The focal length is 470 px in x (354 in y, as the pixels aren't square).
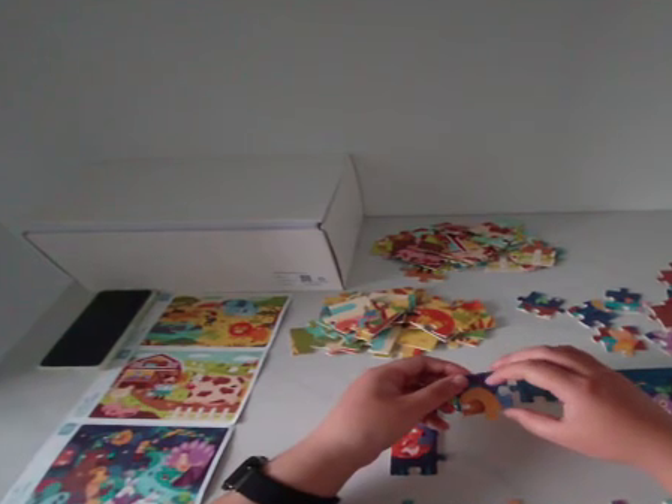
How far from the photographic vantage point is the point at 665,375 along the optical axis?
413mm

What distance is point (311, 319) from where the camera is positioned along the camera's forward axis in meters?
0.592

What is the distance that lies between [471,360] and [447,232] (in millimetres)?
288

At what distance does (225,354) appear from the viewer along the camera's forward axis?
1.877 feet

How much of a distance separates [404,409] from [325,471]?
0.083 metres

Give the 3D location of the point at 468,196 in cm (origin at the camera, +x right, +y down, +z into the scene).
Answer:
(21.2, -11.8, 78.1)

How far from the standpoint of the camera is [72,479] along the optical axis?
0.450 meters

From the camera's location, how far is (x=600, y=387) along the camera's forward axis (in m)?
0.288

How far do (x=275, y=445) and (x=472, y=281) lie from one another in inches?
14.28

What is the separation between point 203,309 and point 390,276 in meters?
0.251

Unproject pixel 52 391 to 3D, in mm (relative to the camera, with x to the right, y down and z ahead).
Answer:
(-314, 208, 568)

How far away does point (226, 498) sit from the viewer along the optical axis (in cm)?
30.0

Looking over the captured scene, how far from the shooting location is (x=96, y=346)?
0.623 meters

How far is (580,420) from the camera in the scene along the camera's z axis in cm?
28.3

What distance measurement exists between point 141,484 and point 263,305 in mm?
301

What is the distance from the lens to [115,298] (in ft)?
2.305

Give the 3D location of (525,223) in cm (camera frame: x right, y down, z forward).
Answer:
(28.9, -6.4, 72.3)
